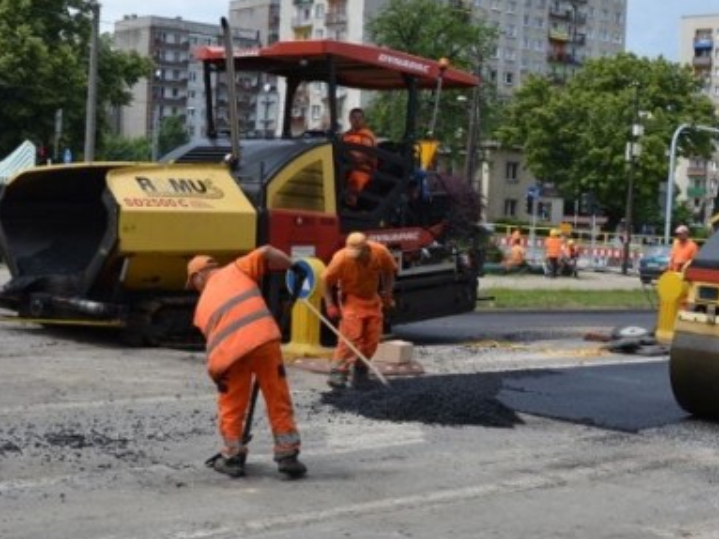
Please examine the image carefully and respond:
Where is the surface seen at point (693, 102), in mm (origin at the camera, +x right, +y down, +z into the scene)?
(20201, -10119, 76685)

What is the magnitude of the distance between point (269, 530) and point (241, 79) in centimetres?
947

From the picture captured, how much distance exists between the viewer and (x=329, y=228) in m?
13.7

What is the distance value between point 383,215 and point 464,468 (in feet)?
22.0

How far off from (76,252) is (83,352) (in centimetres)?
156

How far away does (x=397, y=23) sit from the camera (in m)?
79.1

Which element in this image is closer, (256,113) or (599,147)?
(256,113)

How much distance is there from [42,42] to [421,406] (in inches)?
1321

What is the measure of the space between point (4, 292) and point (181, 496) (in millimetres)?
7406

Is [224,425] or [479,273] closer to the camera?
[224,425]

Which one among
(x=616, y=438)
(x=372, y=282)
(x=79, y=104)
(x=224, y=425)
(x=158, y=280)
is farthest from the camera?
(x=79, y=104)

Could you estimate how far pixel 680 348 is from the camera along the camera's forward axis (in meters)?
9.79

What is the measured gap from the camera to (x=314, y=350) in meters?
12.7

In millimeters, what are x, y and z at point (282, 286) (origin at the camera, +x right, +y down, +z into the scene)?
(-782, 172, 13248)

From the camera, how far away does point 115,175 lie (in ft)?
41.4

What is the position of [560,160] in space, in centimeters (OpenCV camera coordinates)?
(1214, -659, 7723)

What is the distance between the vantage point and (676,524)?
6.86 m

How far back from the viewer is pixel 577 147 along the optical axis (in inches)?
2974

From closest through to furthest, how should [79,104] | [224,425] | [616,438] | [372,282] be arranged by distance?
1. [224,425]
2. [616,438]
3. [372,282]
4. [79,104]

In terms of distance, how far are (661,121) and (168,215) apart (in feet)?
214

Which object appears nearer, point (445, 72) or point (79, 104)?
point (445, 72)

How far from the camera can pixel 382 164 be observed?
48.1 ft

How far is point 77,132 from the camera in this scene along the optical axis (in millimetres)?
44178
